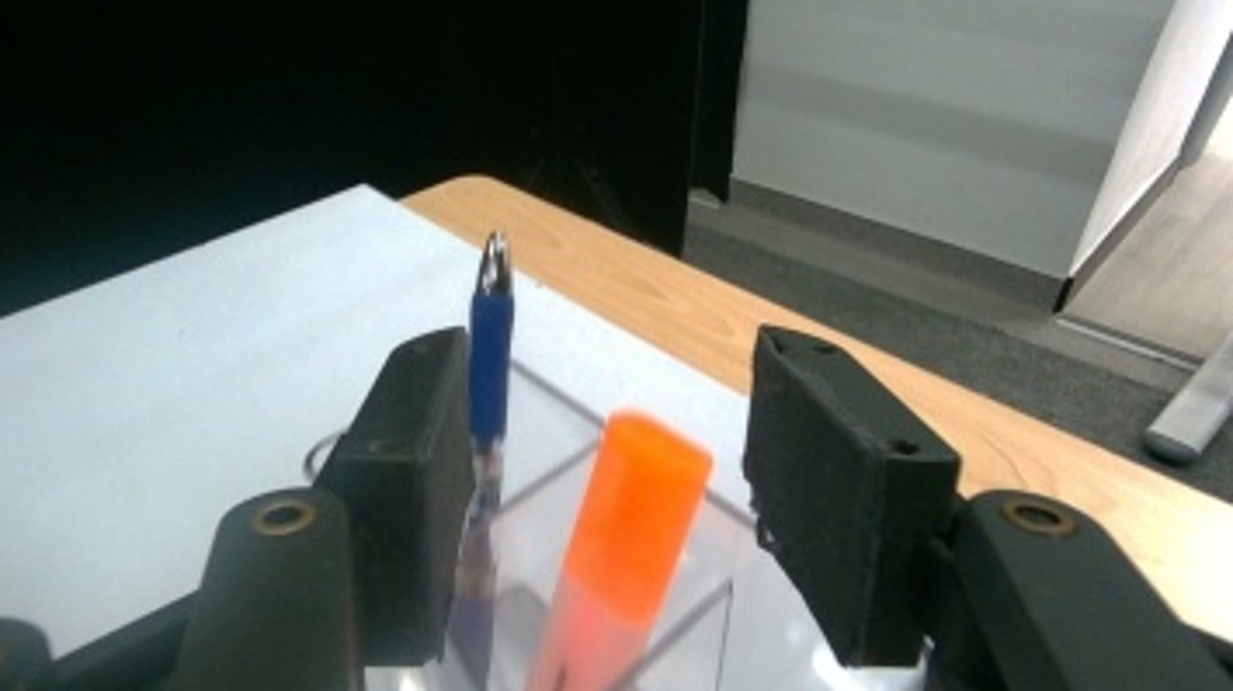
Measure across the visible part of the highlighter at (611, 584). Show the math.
True size ≈ 2.2 cm
Edge pixels: (564, 569), (660, 600)
Size in the image = √((660 − 564)² + (600 − 569)²) = 101 px
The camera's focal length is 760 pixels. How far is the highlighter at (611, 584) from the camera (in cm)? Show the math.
Depth = focal length × true size / size in the image = 760 × 2.2 / 101 = 16.6 cm
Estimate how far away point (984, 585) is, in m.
0.063
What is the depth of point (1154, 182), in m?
1.707
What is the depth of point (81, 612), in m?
0.267
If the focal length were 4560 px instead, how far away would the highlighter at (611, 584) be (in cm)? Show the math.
Depth = focal length × true size / size in the image = 4560 × 2.2 / 101 = 99.3 cm
